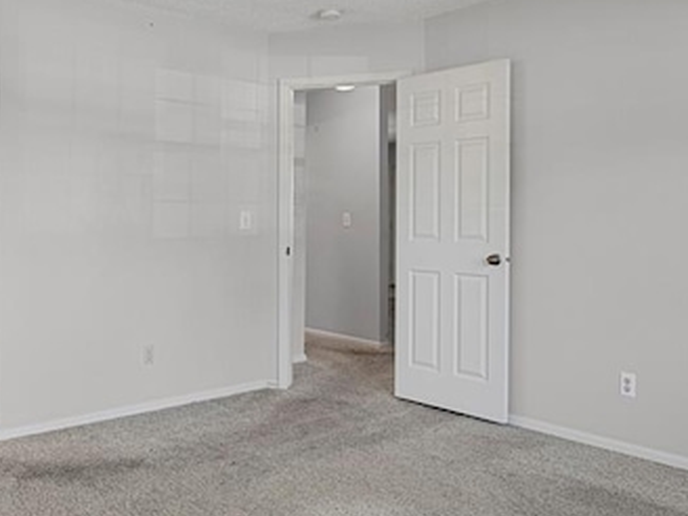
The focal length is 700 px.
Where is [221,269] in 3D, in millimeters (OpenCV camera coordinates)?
(-810, 72, 4524)

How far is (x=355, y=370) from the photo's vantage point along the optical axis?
5437mm

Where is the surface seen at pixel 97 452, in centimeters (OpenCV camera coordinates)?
(-122, 95, 340)

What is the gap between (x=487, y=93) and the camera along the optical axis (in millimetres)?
4060

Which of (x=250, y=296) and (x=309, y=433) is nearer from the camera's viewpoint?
(x=309, y=433)

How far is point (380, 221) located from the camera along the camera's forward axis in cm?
634

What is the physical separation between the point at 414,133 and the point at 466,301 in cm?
108

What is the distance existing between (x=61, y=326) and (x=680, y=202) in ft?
10.5

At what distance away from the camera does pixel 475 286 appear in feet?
13.8

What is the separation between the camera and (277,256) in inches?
189

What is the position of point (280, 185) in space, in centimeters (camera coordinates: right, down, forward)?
(-45, -50, 474)

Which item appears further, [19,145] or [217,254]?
[217,254]

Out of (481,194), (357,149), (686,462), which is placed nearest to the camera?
(686,462)

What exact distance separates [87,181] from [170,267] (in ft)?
2.48

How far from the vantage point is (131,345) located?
4067 millimetres

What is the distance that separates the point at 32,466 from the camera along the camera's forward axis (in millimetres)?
3161

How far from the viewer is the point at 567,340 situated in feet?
12.8

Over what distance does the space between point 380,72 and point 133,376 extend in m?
2.48

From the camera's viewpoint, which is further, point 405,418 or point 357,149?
point 357,149

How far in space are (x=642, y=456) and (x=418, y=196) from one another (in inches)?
72.5

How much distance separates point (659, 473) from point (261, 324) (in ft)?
8.07

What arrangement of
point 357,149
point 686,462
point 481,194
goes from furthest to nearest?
point 357,149, point 481,194, point 686,462

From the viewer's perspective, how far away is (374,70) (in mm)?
4595
